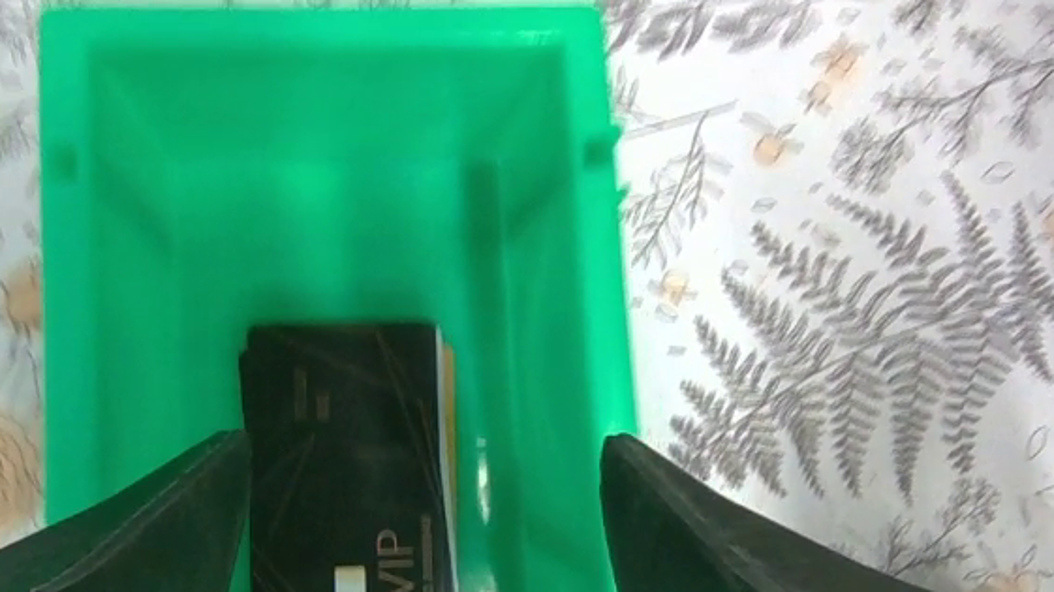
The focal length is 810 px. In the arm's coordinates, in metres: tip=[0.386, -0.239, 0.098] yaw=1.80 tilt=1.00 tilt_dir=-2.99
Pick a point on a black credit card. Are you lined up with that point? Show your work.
Black credit card: pixel (348, 480)
Going straight down, the gripper lands at: (393, 447)
Offset right in the image ≈ -0.012 m
Offset up in the image ≈ -0.009 m
Image right, in the arm's axes = (cos(yaw), sin(yaw)) = (cos(1.80), sin(1.80)) = (-0.227, 0.974)
Image up, in the arm's axes = (-sin(yaw), cos(yaw)) = (-0.974, -0.227)
Move = offset right × image right + offset up × image up = -0.012 × (-0.227, 0.974) + (-0.009) × (-0.974, -0.227) = (0.011, -0.010) m
Goal = tip + move = (0.386, -0.239) + (0.011, -0.010) = (0.397, -0.249) m
Length of the move = √(0.011² + (-0.010)²) = 0.015 m
Lined up (within 0.02 m)? 0.015 < 0.02, so yes
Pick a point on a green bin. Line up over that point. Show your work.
Green bin: pixel (314, 46)
Going straight down, the gripper lands at: (393, 447)
Offset right in the image ≈ -0.023 m
Offset up in the image ≈ 0.087 m
Image right, in the arm's axes = (cos(yaw), sin(yaw)) = (cos(1.80), sin(1.80)) = (-0.227, 0.974)
Image up, in the arm's axes = (-sin(yaw), cos(yaw)) = (-0.974, -0.227)
Move = offset right × image right + offset up × image up = -0.023 × (-0.227, 0.974) + 0.087 × (-0.974, -0.227) = (-0.080, -0.042) m
Goal = tip + move = (0.386, -0.239) + (-0.080, -0.042) = (0.306, -0.281) m
Length of the move = √((-0.080)² + (-0.042)²) = 0.090 m
Lined up before moving (within 0.02 m)? 0.090 ≥ 0.02, so no
